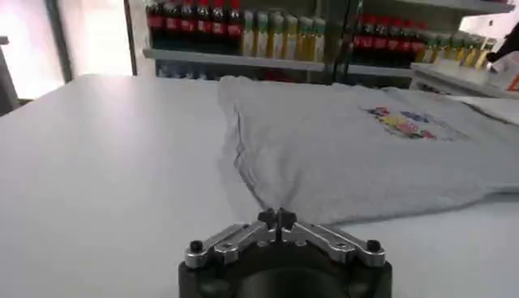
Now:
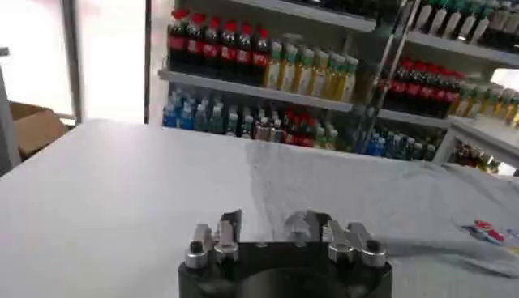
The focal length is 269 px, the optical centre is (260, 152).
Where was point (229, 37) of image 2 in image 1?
[204, 11]
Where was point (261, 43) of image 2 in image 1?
[234, 14]
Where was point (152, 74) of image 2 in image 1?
[137, 54]
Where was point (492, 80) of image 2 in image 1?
[460, 29]
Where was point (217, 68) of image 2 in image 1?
[196, 42]
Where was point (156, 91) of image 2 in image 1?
[143, 69]
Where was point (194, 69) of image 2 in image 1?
[175, 45]
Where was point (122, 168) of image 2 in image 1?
[114, 98]
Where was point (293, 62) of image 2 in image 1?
[265, 29]
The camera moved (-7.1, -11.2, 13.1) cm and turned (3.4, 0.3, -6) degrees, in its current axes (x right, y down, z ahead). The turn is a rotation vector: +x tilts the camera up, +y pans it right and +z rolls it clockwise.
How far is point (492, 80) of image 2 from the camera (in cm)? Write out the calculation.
Match in image 1: (460, 29)
Lens distortion: small
Without the rotation = (460, 29) rotated by (-3.4, -0.3, 6) degrees = (464, 69)
Disparity in x = 464 - 492 = -28 px
Pixels from centre = 464 - 260 = 204 px
Depth = (focal length * move right - pixels from centre * move ahead) / disparity = (269 * (-7.1) - 204 * 13.1) / (-28) = (-1909.9 - 2672.4) / (-28) = -4582.3 / (-28) = 163.7 cm
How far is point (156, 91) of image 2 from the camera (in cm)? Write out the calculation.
Match in image 1: (143, 69)
Lens distortion: small
Without the rotation = (143, 69) rotated by (-3.4, -0.3, 6) degrees = (152, 74)
Disparity in y = 74 - 91 = -17 px
Pixels from centre = 74 - 152 = -78 px
Depth = (focal length * move down - pixels from centre * move ahead) / disparity = (269 * (-11.2) - (-78) * 13.1) / (-17) = (-3012.8 - (-1021.8)) / (-17) = -1991 / (-17) = 117.1 cm
